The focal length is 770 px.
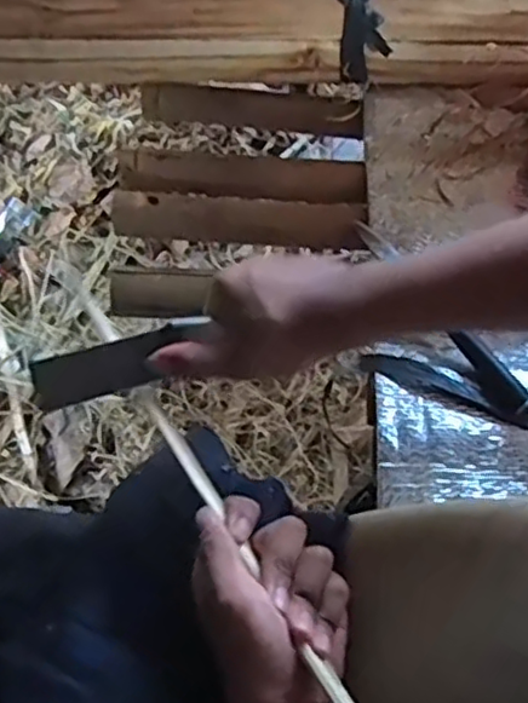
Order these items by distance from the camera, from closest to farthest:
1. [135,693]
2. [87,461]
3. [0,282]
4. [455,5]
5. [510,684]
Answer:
[510,684]
[135,693]
[455,5]
[87,461]
[0,282]

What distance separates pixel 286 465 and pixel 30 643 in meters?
0.662

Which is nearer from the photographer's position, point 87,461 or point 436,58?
point 436,58

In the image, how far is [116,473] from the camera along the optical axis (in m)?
1.088

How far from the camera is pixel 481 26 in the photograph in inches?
26.83

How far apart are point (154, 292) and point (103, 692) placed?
336 millimetres

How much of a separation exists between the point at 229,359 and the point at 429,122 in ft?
1.271

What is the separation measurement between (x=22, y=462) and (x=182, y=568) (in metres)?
0.671

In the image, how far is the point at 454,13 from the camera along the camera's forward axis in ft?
2.204

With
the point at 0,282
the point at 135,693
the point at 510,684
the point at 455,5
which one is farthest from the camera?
the point at 0,282

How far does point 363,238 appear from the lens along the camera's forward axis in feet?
2.217

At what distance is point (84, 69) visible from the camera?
28.27 inches

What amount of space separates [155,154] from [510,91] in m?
0.336

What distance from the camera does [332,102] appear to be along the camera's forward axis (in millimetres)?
736

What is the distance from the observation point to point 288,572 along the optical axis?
0.414 metres

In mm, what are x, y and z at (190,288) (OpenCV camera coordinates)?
(-62, -53, 665)

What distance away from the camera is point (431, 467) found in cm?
57.5

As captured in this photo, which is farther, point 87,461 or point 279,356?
point 87,461

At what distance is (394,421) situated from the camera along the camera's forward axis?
591 millimetres

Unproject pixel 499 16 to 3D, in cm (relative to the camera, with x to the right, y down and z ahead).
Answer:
(20.5, -29.1, 67.2)

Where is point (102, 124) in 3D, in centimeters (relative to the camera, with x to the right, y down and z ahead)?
(-27.0, -38.1, 131.9)

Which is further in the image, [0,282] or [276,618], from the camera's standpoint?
[0,282]

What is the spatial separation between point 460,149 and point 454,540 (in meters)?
0.425
